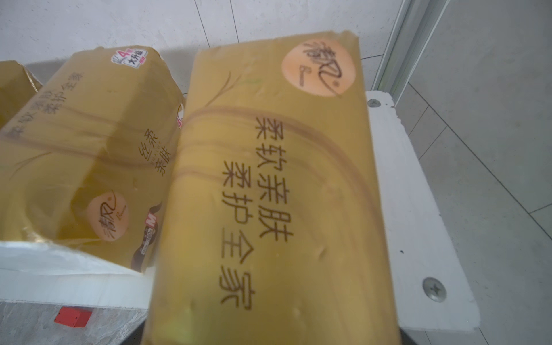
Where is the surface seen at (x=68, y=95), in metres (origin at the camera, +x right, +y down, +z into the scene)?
(-0.123, -0.050, 0.119)

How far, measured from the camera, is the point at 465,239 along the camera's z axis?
242 millimetres

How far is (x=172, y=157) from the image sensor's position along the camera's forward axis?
0.172 meters

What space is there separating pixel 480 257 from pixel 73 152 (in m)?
0.390

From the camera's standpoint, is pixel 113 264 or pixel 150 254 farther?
pixel 150 254

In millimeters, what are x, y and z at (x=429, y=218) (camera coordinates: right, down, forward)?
(117, 24, 139)

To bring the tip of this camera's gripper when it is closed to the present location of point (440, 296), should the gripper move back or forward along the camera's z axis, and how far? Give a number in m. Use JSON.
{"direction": "forward", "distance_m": 0.020}

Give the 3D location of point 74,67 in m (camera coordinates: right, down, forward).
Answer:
(-0.136, -0.076, 0.136)

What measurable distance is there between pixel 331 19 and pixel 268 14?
77 mm

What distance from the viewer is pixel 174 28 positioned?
22.3cm

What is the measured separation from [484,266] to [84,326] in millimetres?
748

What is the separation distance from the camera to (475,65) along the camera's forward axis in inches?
7.70

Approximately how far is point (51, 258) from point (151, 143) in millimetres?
85

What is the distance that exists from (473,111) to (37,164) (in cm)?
35.6

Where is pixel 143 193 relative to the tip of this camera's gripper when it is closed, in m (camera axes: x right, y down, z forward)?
(-0.089, -0.043, 0.043)

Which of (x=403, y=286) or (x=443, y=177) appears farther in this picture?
(x=443, y=177)

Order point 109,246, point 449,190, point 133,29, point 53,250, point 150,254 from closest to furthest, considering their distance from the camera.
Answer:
point 53,250
point 109,246
point 150,254
point 133,29
point 449,190

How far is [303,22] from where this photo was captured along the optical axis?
23.2 cm

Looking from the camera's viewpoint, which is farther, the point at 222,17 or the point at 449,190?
the point at 449,190

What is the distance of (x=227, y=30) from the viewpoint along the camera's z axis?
0.230 m

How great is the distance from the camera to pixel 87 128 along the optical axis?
0.111 m

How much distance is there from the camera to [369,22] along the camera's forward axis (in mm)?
239

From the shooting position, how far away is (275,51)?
8.3 centimetres

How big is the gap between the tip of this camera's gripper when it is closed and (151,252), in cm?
9.7

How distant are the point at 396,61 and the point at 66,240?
14.23 inches

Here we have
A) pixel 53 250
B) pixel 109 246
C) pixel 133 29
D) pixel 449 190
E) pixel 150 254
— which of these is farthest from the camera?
pixel 449 190

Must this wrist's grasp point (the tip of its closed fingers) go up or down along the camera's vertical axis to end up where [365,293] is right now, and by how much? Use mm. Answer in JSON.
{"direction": "up", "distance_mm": 21}
